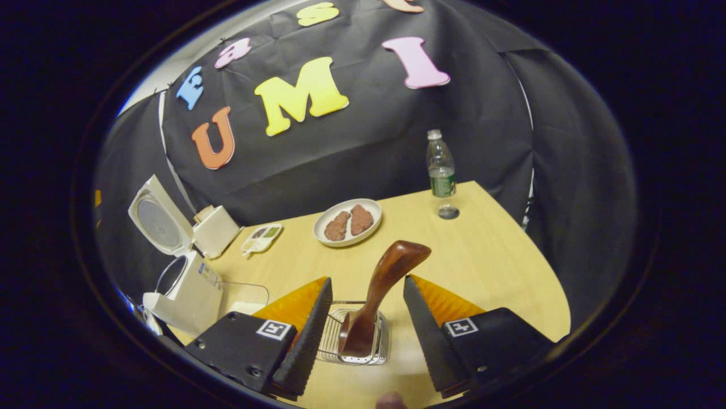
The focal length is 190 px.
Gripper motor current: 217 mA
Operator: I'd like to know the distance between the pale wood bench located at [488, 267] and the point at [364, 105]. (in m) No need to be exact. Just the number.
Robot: 0.62
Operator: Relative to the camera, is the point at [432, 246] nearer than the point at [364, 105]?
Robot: Yes.
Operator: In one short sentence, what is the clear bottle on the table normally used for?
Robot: It is normally used for holding a drink.
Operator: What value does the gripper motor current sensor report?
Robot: 217 mA
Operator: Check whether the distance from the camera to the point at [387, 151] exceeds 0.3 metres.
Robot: Yes.
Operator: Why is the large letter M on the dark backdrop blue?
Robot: The letter M is yellow, not blue.
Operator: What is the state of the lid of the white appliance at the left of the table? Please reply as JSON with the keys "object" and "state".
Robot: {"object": "appliance lid", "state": "open"}
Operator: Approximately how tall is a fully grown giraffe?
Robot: About 5 metres
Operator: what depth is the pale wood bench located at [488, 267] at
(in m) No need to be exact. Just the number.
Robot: 0.24
